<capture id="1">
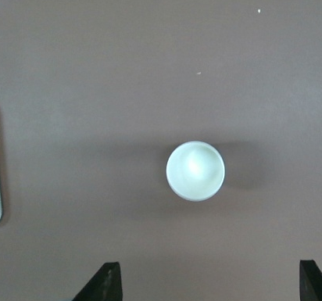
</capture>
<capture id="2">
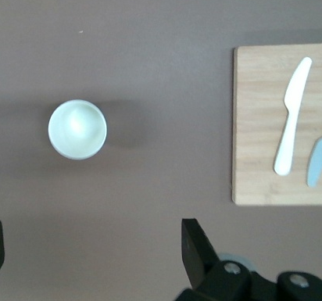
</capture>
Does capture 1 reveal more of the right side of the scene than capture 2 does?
no
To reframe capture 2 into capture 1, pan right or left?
left
